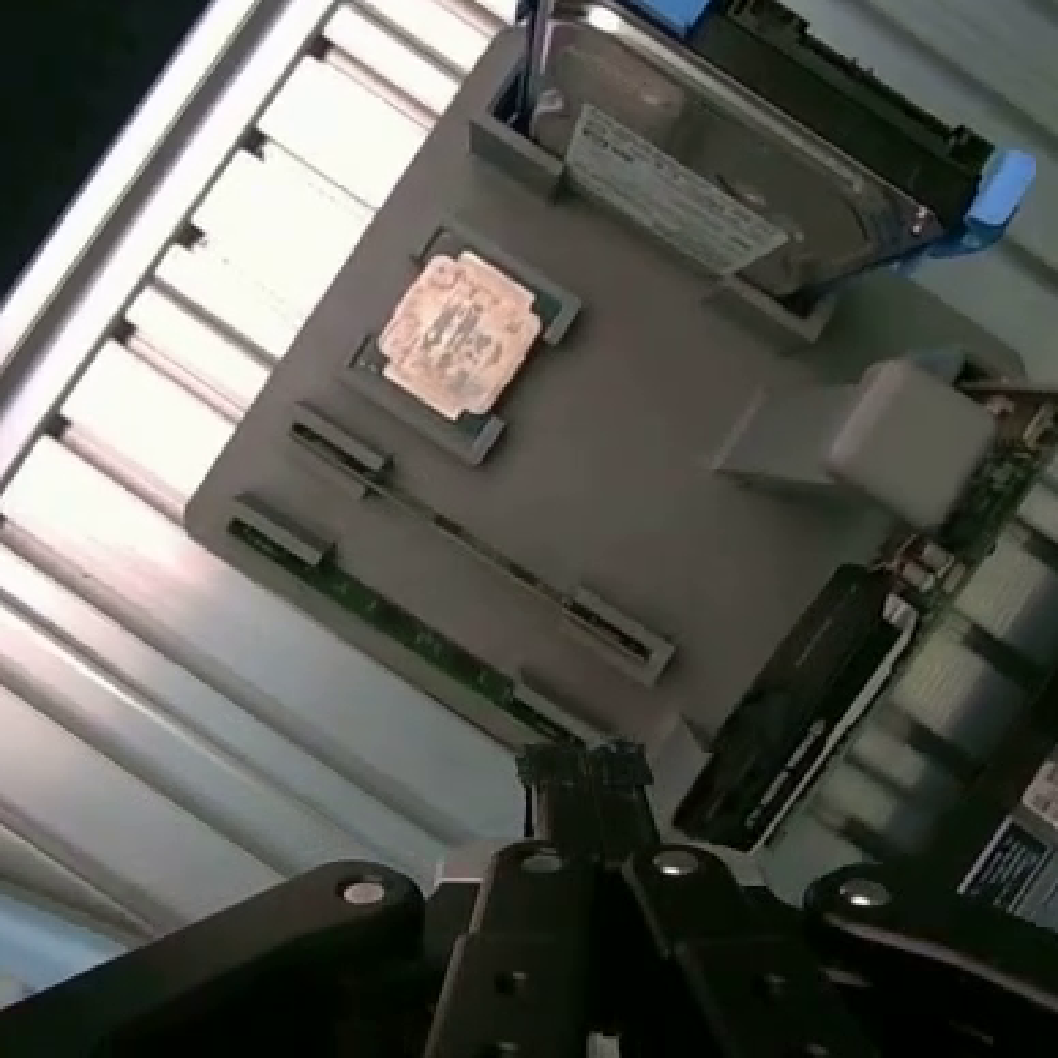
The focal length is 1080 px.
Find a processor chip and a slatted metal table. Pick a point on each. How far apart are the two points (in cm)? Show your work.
Processor chip: pixel (459, 331), depth ≈ 35.1 cm
Slatted metal table: pixel (178, 546), depth ≈ 37.1 cm
Difference in the image plane ≈ 12.2 cm
Depth difference = 37.1 − 35.1 = 2.0 cm
Distance = √(difference in the image plane² + depth difference²) = √(12.2² + 2.0²) = 12.4 cm
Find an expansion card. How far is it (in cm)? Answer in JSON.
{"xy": [803, 691], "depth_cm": 30.1}
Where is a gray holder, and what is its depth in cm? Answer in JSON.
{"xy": [653, 429], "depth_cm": 36.4}
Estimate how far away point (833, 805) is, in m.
0.374
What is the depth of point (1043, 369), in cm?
37.5
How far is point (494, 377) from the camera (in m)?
0.351
